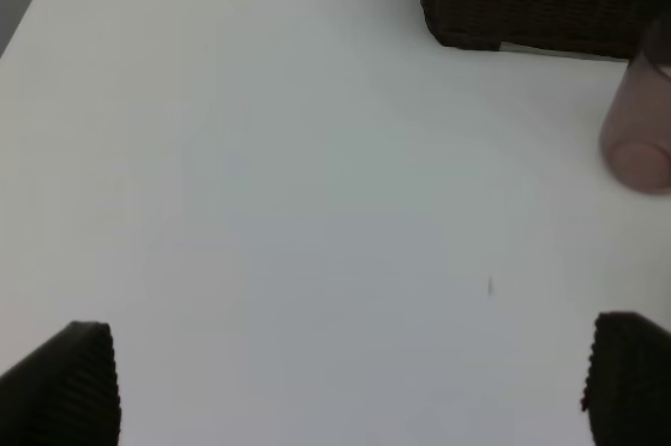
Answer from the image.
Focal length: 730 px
(1) To tow the cup toward the nearer side edge of the picture, do you pull it left?
Solution: No.
(2) Which half of the photo should I crop off to remove the cup, left or right?
Solution: Right.
